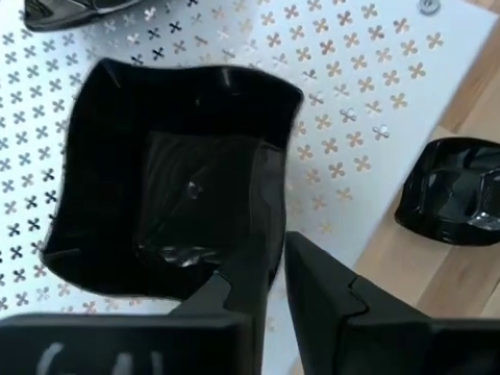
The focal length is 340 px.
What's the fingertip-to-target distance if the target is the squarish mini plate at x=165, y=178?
around 6.7 centimetres
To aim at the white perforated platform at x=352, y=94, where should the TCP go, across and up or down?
3.6 centimetres right / 4.4 centimetres up
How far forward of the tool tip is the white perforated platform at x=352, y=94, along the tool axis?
around 6.3 centimetres
